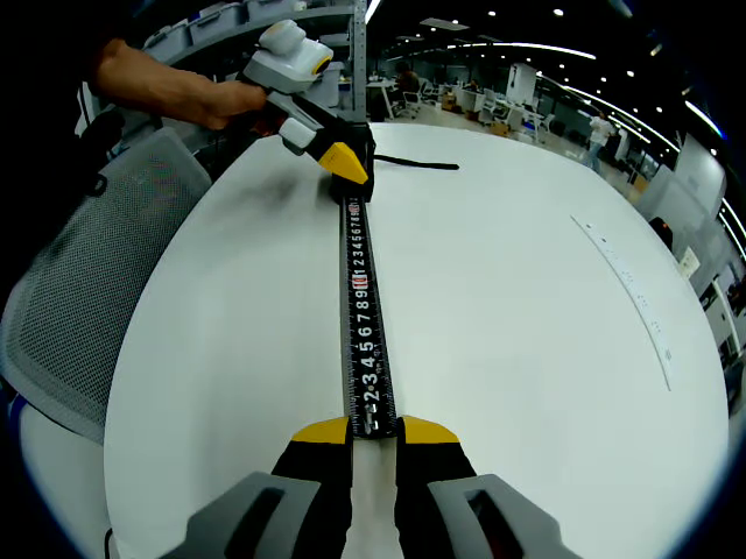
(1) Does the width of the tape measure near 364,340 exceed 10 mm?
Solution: Yep
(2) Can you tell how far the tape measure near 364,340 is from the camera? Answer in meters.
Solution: That's 0.141 m.
